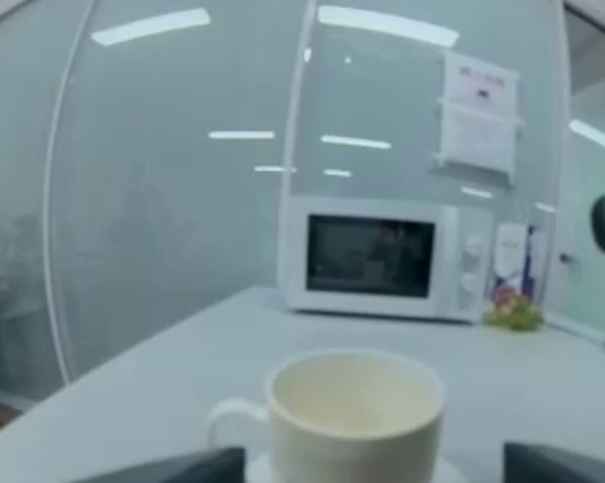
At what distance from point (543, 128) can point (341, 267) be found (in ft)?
3.535

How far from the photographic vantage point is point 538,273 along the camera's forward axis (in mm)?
707

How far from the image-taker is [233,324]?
531mm

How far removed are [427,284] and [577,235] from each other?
1.124 m

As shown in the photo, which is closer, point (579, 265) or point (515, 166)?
point (515, 166)

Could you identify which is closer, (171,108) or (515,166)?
(515,166)

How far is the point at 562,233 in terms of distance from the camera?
0.847 m

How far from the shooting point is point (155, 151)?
1.041 metres

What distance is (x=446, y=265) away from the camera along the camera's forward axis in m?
0.510

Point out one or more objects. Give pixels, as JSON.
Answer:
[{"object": "cup", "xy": [352, 459]}]

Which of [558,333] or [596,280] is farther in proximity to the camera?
[596,280]

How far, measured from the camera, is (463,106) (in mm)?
921

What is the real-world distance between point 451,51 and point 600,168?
91.3 cm

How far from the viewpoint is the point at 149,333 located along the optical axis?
1043 mm

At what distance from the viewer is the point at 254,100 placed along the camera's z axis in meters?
1.004

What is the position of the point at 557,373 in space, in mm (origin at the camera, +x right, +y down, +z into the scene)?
(359, 174, 268)

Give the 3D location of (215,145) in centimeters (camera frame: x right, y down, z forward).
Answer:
(-30.4, -33.3, 101.5)

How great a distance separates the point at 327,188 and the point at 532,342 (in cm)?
75.9
